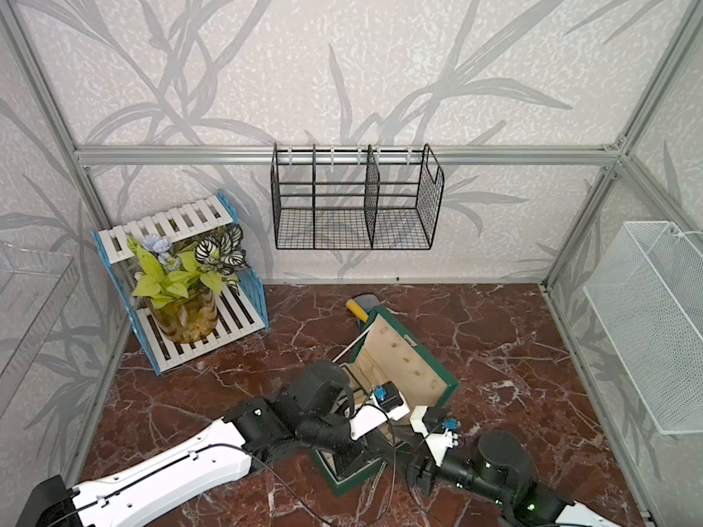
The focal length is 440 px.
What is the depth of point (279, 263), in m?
1.228
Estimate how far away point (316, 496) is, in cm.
86.4
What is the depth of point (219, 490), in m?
0.867
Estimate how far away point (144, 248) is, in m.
0.888
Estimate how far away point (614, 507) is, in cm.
84.9
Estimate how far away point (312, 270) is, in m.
1.248
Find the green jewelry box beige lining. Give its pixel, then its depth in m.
(393, 372), 0.901 m
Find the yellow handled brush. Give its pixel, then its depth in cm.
(360, 305), 115.4 cm
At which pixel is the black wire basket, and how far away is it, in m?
(324, 199), 1.075 m
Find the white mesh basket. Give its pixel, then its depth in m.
(696, 358), 0.645 m
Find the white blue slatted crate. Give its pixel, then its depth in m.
(184, 281), 0.893 m
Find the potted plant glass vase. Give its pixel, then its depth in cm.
(181, 287), 86.7 cm
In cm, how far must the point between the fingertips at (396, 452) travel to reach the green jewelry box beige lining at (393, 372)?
23.2
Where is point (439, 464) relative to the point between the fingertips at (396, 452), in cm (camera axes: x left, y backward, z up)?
-6.1, 2.5, -1.1
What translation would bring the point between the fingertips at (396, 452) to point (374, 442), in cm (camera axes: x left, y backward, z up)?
4.3, 6.9, 3.4
